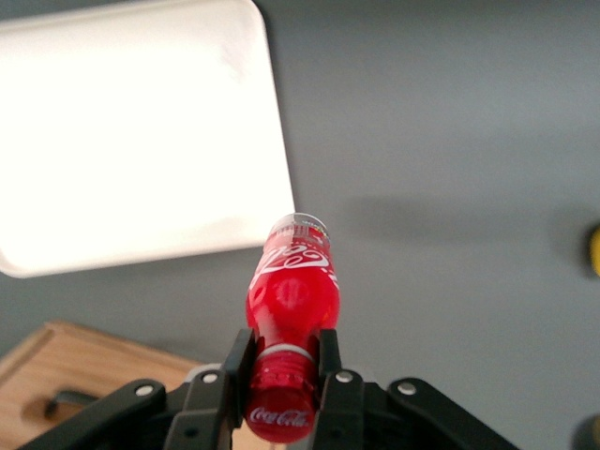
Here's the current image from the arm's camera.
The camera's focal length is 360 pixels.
[request] Which one's further back, the tray seen at (141, 141) or the coke bottle seen at (292, 320)? Answer in a sentence.
[reply] Of the tray seen at (141, 141) and the coke bottle seen at (292, 320), the more distant from the viewpoint is the tray.
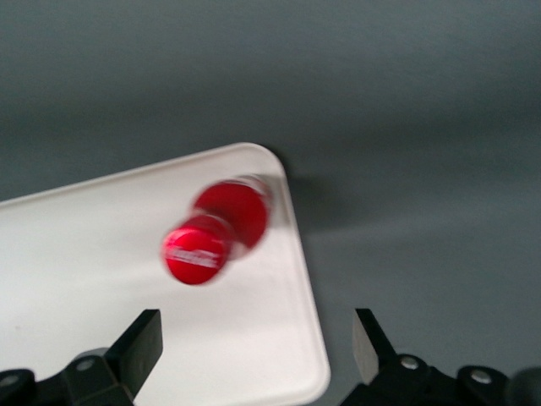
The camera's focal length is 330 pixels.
[request] Which one's further back, the coke bottle seen at (213, 238) or the tray seen at (94, 287)? Answer in a sentence.
[reply] Of the coke bottle seen at (213, 238) and the tray seen at (94, 287), the more distant from the viewpoint is the tray.
